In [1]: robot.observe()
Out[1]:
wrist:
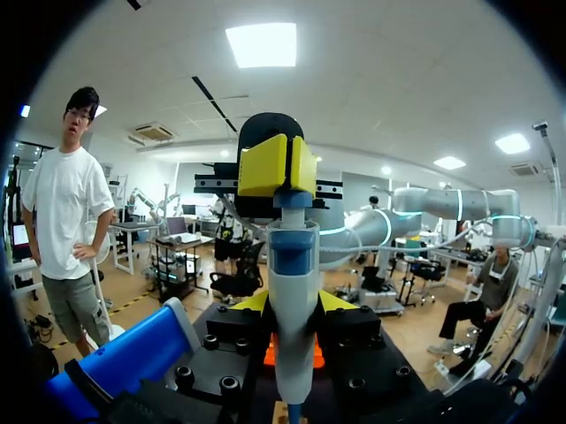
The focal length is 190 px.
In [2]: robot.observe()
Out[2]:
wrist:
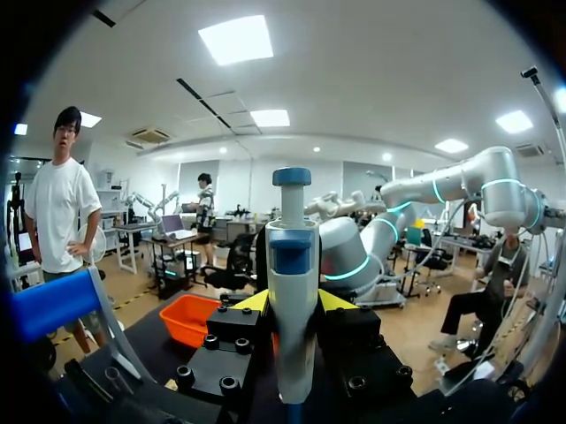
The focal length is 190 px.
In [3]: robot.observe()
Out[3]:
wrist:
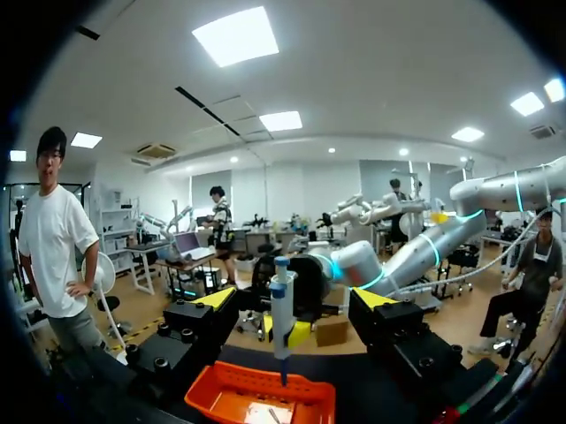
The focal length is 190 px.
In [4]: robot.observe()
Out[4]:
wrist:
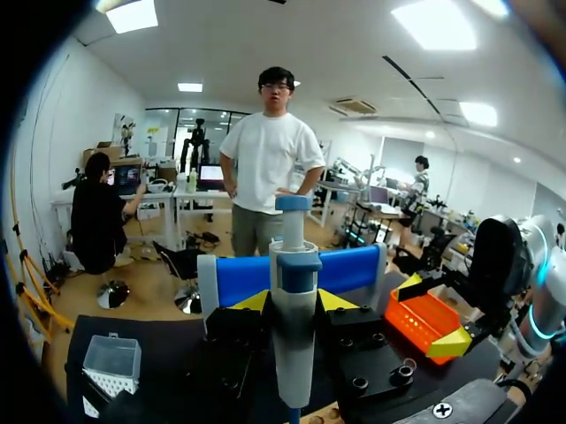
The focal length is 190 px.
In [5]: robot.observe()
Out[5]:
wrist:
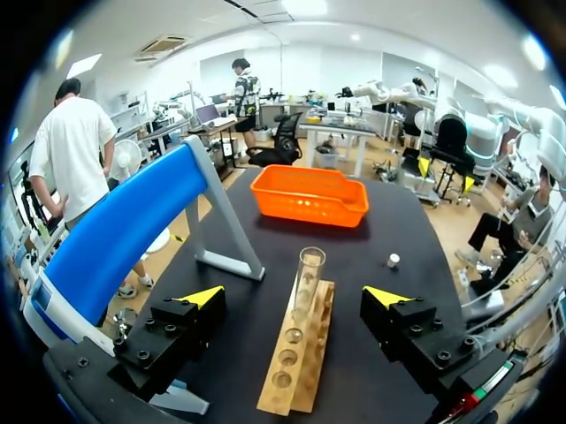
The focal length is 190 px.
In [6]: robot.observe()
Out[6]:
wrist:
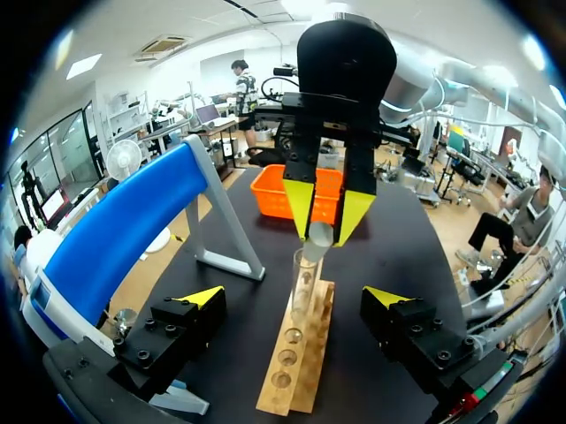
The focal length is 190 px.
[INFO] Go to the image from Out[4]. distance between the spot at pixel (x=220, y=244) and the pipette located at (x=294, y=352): 7.7 feet
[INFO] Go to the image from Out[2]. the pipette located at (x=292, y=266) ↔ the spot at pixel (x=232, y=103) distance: 9.7 feet
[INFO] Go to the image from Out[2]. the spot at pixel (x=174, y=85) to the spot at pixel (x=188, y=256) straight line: 8.1 feet
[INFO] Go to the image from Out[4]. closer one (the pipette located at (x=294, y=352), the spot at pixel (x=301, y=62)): the pipette located at (x=294, y=352)
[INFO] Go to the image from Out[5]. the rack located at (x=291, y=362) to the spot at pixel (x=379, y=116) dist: 17.2 feet
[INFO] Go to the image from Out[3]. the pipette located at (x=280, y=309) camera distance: 0.7 feet
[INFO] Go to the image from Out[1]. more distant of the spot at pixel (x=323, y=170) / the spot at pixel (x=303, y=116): the spot at pixel (x=323, y=170)
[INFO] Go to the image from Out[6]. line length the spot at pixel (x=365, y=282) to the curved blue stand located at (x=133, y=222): 1.3 feet
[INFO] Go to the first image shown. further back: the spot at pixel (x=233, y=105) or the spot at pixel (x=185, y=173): the spot at pixel (x=185, y=173)
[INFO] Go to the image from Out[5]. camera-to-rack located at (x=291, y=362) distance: 0.6 feet
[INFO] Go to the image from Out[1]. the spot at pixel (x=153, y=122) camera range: 7.8 feet
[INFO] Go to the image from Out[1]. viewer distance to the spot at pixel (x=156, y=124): 8.2 feet
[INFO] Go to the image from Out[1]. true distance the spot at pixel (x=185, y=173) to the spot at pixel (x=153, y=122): 10.0 feet
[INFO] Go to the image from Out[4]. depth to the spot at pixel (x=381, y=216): 6.1 feet
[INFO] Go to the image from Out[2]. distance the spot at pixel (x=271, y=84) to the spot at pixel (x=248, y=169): 11.3 feet
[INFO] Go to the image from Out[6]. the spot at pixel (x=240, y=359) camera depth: 0.8 feet
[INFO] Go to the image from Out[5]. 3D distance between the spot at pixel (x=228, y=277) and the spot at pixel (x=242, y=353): 0.5 feet
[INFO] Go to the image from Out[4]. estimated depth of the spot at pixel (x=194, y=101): 13.2 feet
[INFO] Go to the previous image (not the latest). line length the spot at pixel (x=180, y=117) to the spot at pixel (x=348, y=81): 13.1 feet
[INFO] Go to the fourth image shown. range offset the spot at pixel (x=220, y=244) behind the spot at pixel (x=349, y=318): 7.1 feet
